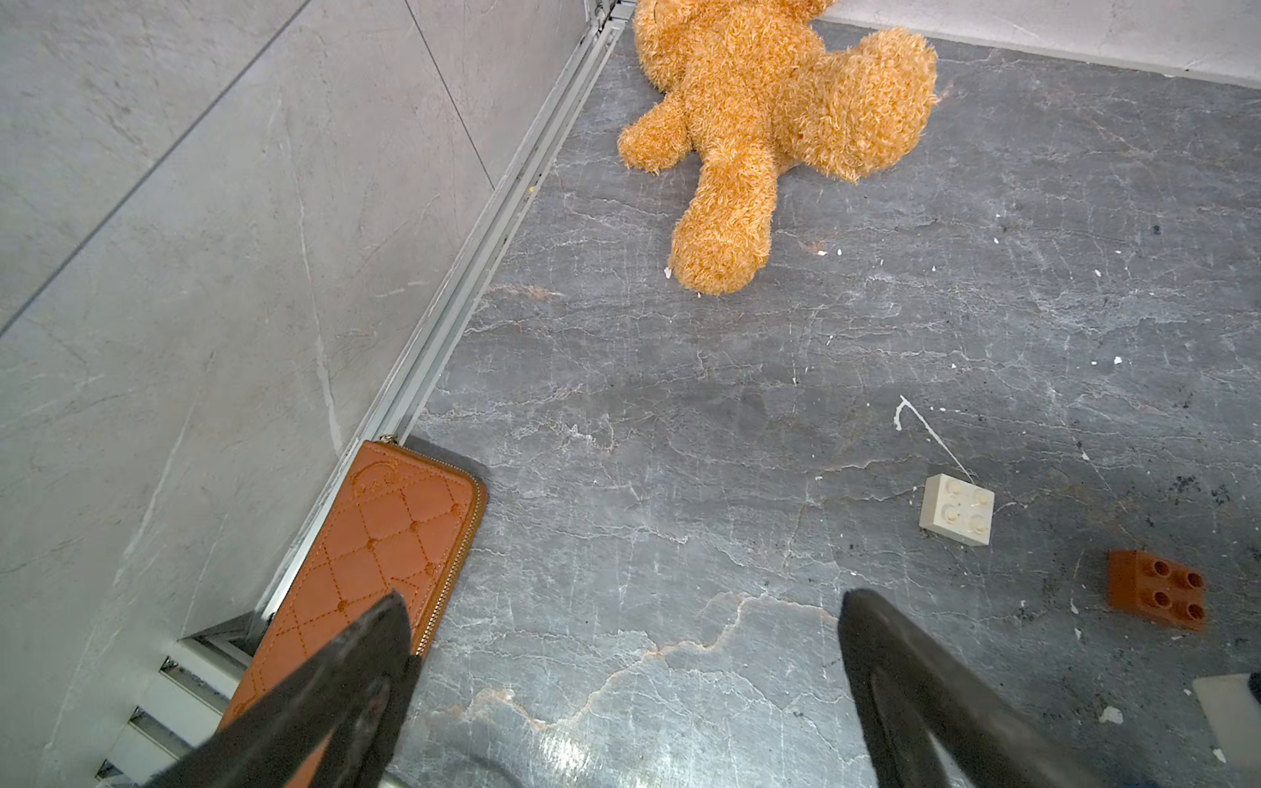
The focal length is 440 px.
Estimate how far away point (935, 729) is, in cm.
6.8
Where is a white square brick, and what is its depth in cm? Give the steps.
Pixel: (956, 513)
Endpoints: (948, 537), (968, 483)
Size in the image = sqrt((968 - 948)**2 + (537 - 483)**2) = 58 px
Physical size ~ 3.5 cm
Depth = focal length * physical size / size in the image = 440 * 3.5 / 58 = 26.6 cm
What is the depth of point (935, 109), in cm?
41.2
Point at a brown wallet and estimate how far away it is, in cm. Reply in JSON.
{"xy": [409, 504], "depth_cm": 29.8}
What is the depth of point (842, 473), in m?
0.31
